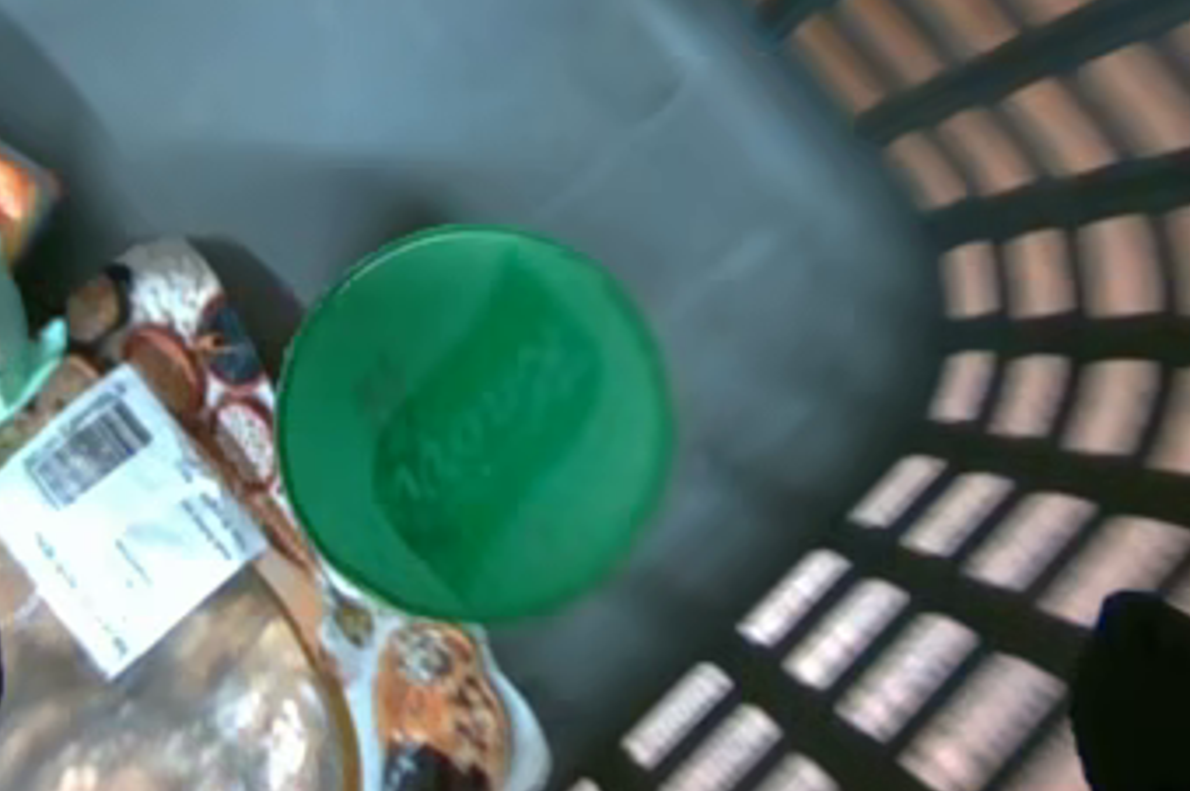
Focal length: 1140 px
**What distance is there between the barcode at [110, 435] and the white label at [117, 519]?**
Approx. 1.7 cm.

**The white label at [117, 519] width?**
Approx. 3.8 cm.

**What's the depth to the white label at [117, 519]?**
Approx. 22.3 cm.

